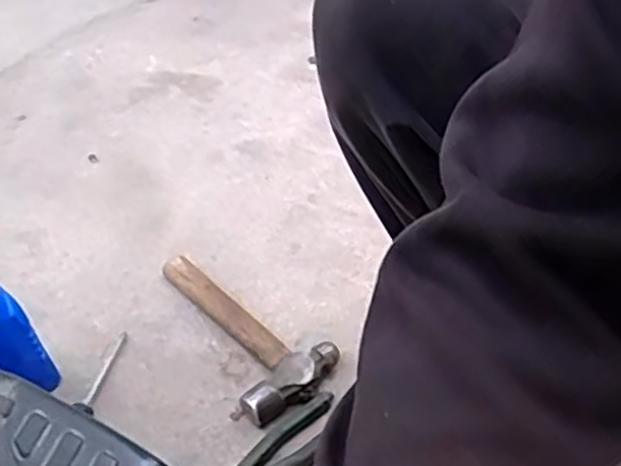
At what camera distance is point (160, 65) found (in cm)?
117.4

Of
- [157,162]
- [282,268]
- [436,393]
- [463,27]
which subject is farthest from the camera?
[157,162]

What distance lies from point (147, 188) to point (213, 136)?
0.427ft

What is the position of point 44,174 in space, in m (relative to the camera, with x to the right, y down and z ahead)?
(-0.355, -0.078, 0.996)

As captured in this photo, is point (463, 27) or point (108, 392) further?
point (108, 392)

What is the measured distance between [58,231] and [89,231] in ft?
0.120

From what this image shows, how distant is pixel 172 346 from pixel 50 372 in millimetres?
122

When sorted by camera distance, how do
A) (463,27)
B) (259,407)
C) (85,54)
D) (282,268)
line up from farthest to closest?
1. (85,54)
2. (282,268)
3. (259,407)
4. (463,27)

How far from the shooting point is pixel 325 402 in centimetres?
70.7

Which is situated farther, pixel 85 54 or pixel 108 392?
pixel 85 54

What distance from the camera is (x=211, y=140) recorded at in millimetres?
1028

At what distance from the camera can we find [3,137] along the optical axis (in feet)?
3.557

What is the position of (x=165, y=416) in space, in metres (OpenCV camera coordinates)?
(-0.142, 0.181, 0.719)

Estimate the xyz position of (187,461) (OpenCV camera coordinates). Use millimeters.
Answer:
(-116, 216, 690)

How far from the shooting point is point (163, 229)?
909 mm

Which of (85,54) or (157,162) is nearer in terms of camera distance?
(157,162)

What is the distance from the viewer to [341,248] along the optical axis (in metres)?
0.867

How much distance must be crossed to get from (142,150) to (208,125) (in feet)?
0.325

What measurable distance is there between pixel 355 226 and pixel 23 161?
482mm

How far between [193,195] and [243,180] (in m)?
0.068

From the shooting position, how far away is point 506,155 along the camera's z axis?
23.8 centimetres

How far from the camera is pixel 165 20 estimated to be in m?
1.280

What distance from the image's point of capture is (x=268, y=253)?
0.873m
